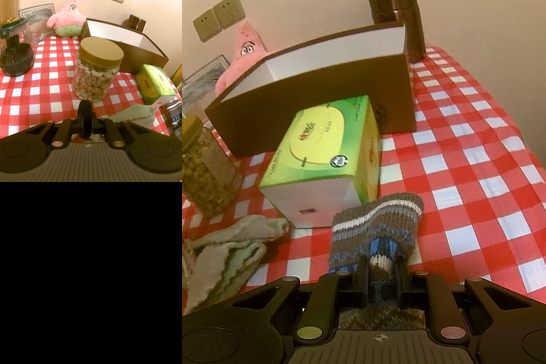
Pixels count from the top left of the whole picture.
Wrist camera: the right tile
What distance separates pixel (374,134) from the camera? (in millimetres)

288

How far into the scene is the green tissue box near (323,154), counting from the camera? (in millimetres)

215

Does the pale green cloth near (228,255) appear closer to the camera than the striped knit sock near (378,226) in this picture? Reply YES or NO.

NO

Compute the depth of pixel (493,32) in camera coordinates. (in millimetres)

552

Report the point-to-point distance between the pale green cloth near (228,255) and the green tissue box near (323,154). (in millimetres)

141

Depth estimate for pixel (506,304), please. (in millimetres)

66

